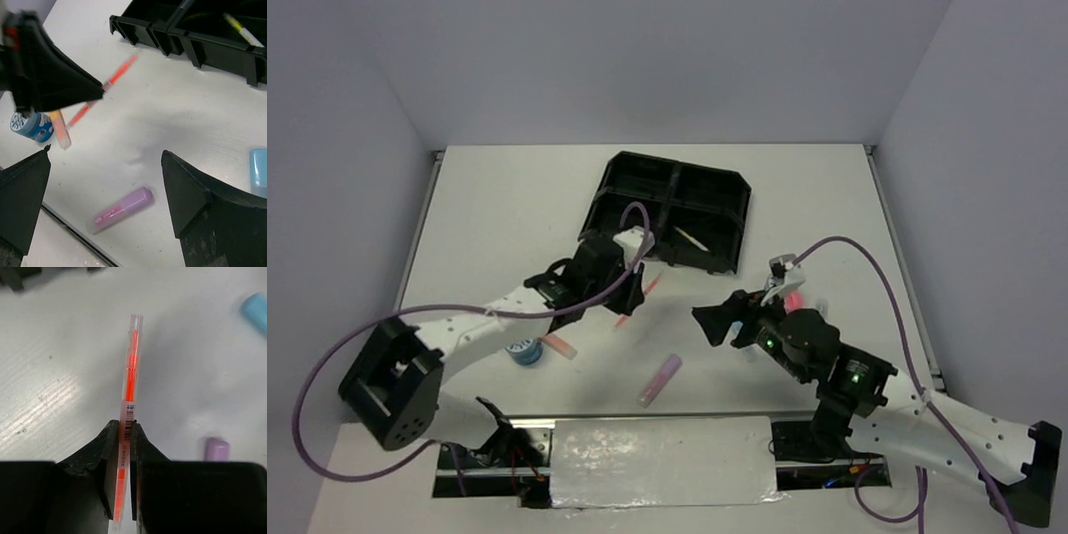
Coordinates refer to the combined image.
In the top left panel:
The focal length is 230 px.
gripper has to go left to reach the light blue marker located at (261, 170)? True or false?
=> False.
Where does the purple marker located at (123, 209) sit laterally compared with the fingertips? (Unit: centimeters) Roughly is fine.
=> 2cm right, roughly.
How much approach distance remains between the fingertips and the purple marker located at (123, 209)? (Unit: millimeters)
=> 40mm more.
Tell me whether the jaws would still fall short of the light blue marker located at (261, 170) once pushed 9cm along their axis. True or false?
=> False.
